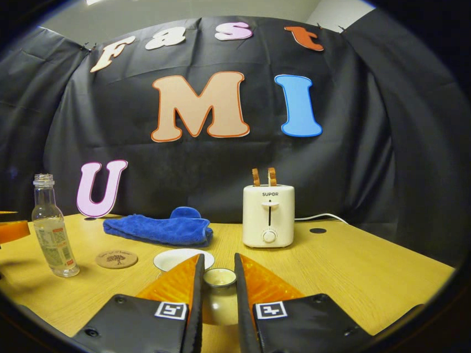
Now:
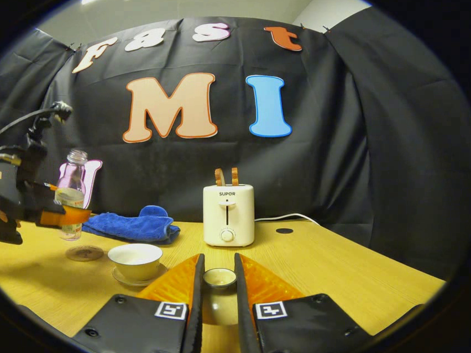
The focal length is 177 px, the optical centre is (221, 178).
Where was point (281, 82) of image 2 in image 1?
[309, 81]
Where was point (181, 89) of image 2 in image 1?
[210, 87]
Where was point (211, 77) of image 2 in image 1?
[240, 76]
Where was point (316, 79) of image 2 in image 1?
[341, 79]
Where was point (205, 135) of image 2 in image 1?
[238, 135]
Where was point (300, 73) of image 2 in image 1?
[325, 72]
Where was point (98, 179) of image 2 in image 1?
[123, 180]
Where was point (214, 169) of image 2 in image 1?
[250, 169]
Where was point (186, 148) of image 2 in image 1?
[218, 147]
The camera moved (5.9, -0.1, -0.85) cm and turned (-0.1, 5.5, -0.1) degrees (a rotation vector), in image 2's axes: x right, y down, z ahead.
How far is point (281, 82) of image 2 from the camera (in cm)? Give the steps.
In image 1: (309, 81)
Lens distortion: too large to triangulate
Estimated depth ≈ 62.4 cm
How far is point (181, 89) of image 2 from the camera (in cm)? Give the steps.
In image 1: (210, 87)
Lens distortion: too large to triangulate
Estimated depth ≈ 63.4 cm
